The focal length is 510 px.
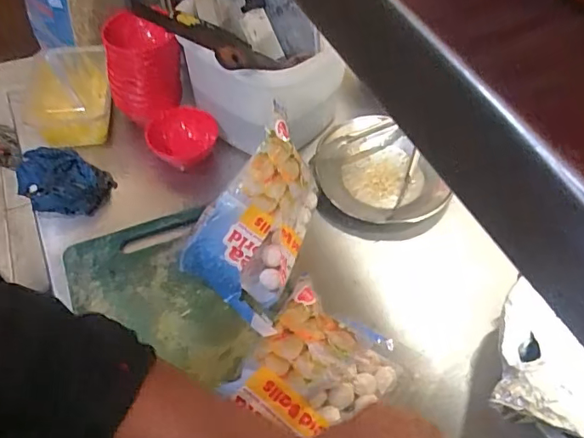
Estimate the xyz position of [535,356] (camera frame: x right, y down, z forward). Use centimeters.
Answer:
(25.5, 14.4, 53.1)

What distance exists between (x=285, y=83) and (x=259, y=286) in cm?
25.2

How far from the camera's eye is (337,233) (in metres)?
0.699

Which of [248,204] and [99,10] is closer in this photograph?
[248,204]

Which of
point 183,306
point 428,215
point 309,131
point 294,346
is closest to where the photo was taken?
point 294,346

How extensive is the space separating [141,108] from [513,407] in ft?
1.992

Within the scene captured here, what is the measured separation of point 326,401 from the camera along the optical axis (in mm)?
537

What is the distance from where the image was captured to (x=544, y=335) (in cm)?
54.4

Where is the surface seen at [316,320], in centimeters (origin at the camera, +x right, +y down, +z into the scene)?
(2.8, 11.5, 57.2)

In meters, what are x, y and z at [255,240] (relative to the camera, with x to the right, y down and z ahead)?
(-0.045, 0.027, 0.623)

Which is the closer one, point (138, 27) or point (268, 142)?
point (268, 142)

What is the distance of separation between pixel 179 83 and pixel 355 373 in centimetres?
47.4

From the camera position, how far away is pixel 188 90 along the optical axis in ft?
2.451

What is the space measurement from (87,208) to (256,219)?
240 mm

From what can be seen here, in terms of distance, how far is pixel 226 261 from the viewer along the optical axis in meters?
0.605

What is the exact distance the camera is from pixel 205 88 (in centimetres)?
70.6

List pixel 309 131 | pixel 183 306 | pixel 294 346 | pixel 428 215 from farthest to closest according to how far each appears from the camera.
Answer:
pixel 309 131 > pixel 428 215 > pixel 183 306 > pixel 294 346

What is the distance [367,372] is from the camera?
55.5 centimetres

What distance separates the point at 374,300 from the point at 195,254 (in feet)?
0.770

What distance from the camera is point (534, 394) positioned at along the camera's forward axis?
0.460m

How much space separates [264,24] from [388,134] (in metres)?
0.254

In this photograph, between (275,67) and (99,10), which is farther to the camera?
(99,10)

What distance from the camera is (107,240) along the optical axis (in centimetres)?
66.0
